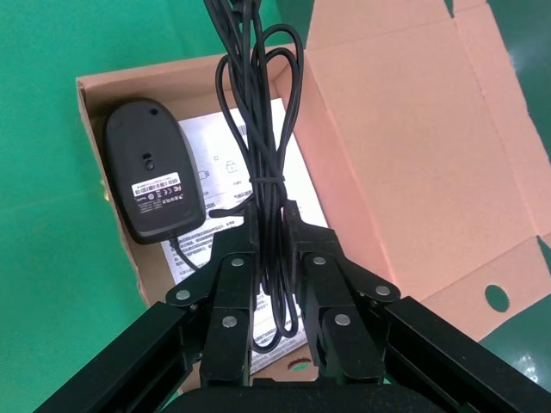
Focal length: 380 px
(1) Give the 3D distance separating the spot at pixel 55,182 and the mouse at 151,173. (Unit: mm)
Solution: 73
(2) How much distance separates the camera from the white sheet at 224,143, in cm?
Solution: 32
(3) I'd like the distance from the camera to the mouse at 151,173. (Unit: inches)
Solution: 10
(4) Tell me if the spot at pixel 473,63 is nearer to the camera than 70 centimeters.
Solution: yes
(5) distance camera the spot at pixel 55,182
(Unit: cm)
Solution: 26
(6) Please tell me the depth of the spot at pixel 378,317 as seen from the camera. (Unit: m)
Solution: 0.10
